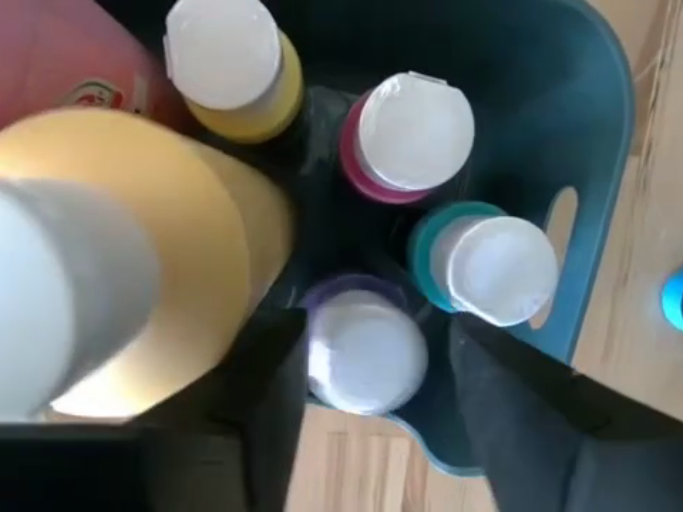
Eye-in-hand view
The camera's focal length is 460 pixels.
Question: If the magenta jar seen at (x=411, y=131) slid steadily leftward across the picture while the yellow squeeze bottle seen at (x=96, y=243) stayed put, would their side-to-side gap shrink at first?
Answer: Yes

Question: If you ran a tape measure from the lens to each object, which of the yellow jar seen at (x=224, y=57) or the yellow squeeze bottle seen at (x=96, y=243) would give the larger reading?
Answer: The yellow jar

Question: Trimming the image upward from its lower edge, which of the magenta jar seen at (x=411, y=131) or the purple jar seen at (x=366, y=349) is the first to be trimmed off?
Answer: The purple jar

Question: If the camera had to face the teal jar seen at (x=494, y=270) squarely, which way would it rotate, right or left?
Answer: Right

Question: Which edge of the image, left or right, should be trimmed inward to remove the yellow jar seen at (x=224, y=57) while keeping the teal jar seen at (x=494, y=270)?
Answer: Left

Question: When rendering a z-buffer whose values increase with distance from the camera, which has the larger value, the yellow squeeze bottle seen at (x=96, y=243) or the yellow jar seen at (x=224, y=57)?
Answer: The yellow jar

